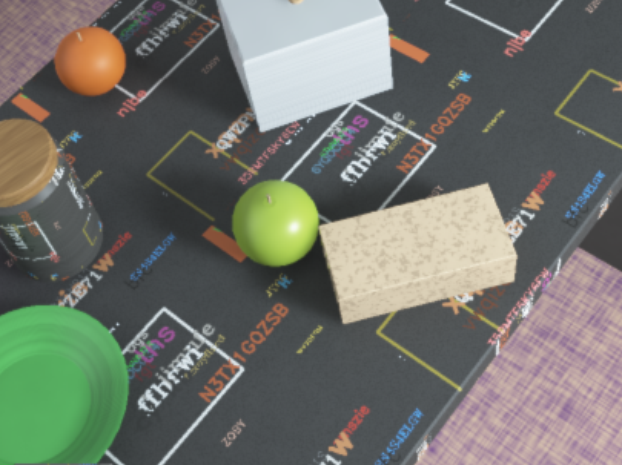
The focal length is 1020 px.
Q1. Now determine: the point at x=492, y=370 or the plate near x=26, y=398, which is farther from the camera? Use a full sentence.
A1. Ranking the point at x=492, y=370 and the plate near x=26, y=398 by depth, the farther comes out as the point at x=492, y=370.

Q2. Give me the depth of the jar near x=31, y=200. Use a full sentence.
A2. Relative to the camera, the jar near x=31, y=200 sits at a depth of 75.7 cm.

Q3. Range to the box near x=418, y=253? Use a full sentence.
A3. From where the picture was taken, the box near x=418, y=253 is about 78.4 cm away.

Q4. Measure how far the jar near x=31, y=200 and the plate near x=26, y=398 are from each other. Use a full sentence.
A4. The jar near x=31, y=200 and the plate near x=26, y=398 are 16.0 cm apart.

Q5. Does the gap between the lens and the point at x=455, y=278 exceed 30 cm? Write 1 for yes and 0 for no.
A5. 1

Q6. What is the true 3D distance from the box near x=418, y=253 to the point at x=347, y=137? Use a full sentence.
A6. The box near x=418, y=253 and the point at x=347, y=137 are 15.9 cm apart.

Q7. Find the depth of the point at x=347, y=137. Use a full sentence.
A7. The point at x=347, y=137 has a depth from the camera of 89.8 cm.

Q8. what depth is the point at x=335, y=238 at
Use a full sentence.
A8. The picture puts the point at x=335, y=238 at a depth of 79.8 cm.

